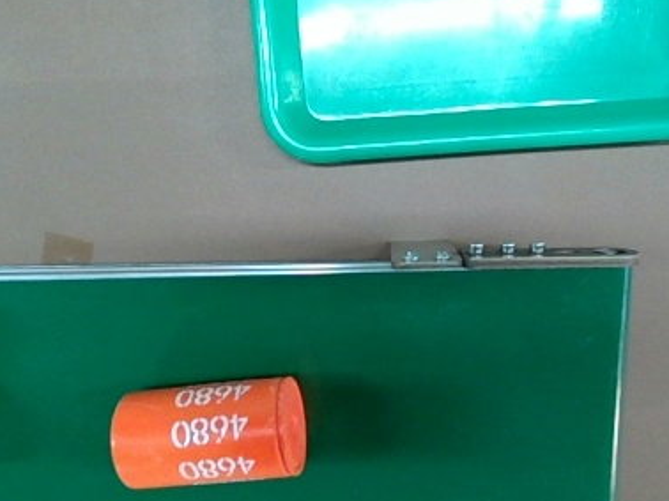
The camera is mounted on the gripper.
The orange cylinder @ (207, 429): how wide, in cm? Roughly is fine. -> 4 cm.
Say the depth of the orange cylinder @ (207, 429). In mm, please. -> 301 mm.
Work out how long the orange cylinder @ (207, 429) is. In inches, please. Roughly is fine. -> 4 in.
